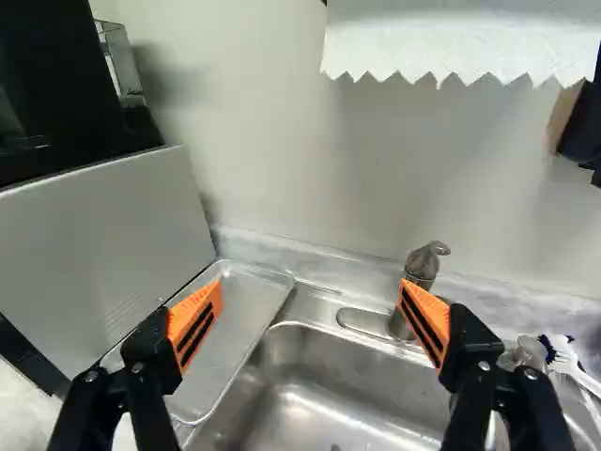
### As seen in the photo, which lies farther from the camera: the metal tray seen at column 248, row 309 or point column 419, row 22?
the metal tray seen at column 248, row 309

